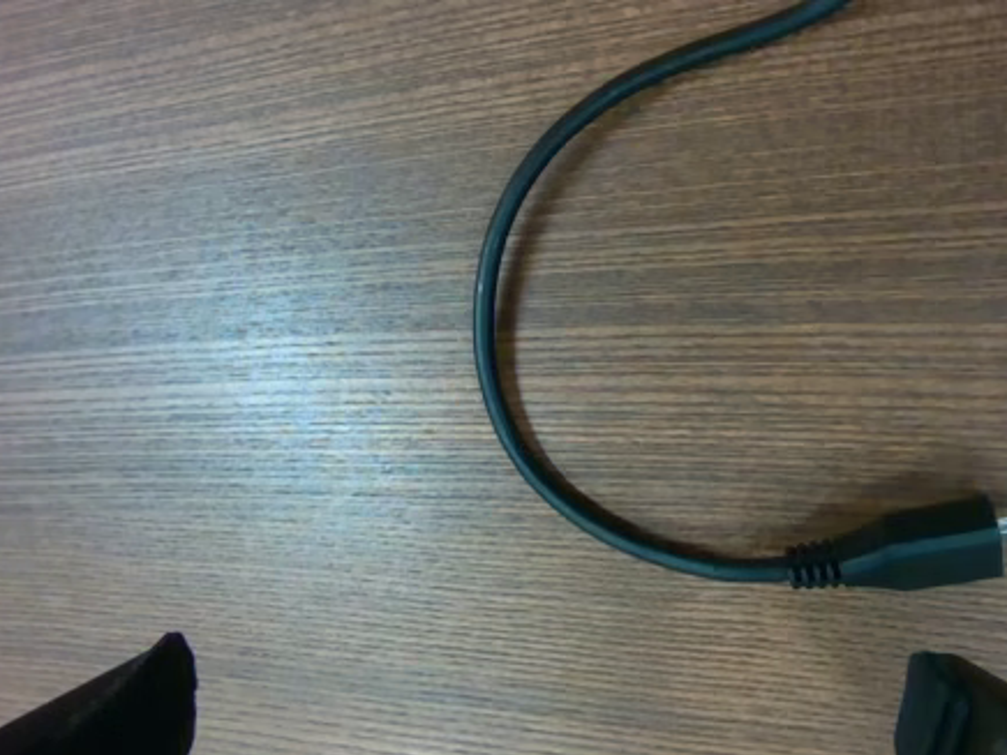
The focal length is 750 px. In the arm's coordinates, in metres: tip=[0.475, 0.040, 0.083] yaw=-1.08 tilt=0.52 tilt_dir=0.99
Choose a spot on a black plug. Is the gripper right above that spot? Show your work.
Black plug: pixel (931, 546)
Going straight down, the gripper lands at: (657, 565)
Error right in the picture ≈ 0.058 m
Error up in the picture ≈ 0.010 m
Picture right, in the arm's axes = (cos(yaw), sin(yaw)) = (cos(-1.08), sin(-1.08)) = (0.471, -0.882)
Picture up, in the arm's axes = (-sin(yaw), cos(yaw)) = (0.882, 0.471)
Move = error right × picture right + error up × picture up = 0.058 × (0.471, -0.882) + 0.010 × (0.882, 0.471) = (0.036, -0.046) m
Target = tip + move = (0.475, 0.040) + (0.036, -0.046) = (0.511, -0.006) m
Length of the move = √(0.036² + (-0.046)²) = 0.058 m
Lined up (within 0.02 m)? 0.058 ≥ 0.02, so no
